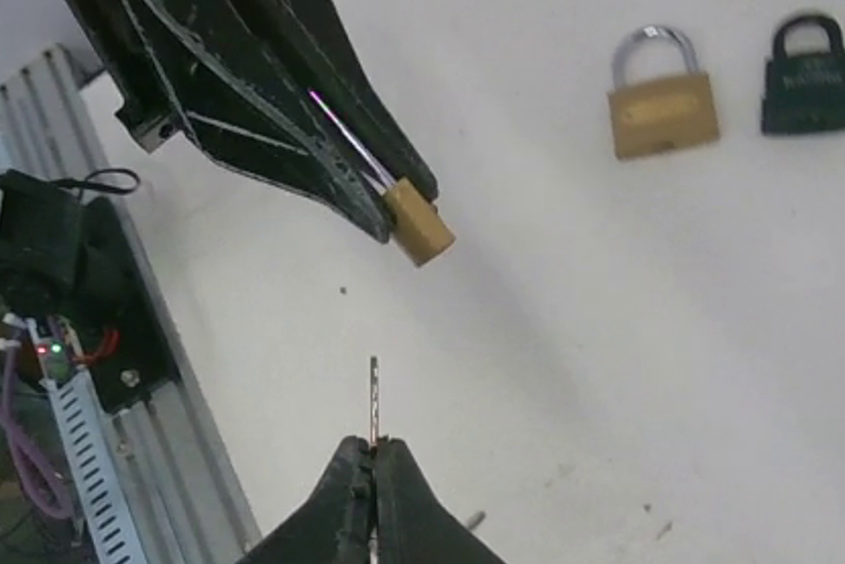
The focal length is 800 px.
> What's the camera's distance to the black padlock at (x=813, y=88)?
0.492 meters
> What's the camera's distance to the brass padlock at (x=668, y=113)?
0.528 meters
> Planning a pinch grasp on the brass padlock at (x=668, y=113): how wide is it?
0.064 meters
